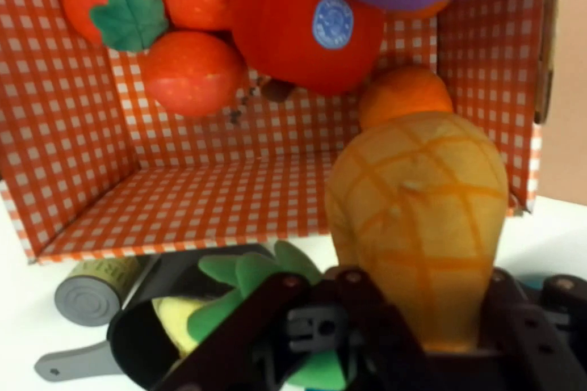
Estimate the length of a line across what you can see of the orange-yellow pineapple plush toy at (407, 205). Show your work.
Actual span ≈ 5.8 cm
Edges: (326, 187), (502, 226)
Span in the image = sqrt((502 - 326)^2 + (226 - 187)^2) = 180 px
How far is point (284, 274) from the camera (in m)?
0.12
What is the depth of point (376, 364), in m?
0.08
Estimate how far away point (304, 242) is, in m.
0.34
